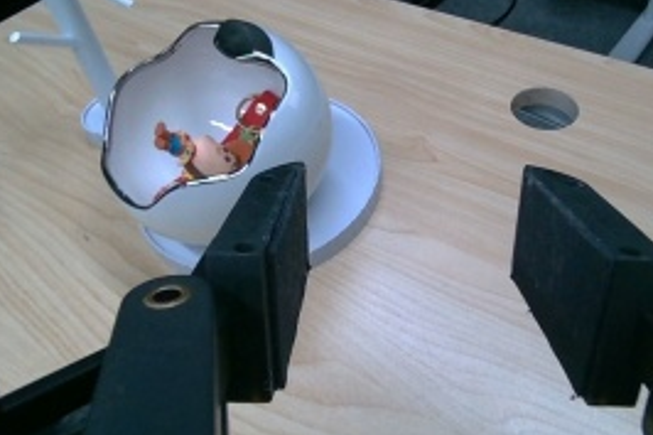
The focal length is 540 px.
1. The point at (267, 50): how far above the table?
4.6 inches.
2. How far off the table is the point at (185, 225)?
2.5 inches.
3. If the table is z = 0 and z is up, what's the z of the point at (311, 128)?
3.3 inches.
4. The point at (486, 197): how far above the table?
0.0 inches.
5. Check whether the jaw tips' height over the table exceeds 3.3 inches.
Yep.
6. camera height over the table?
10.7 inches.
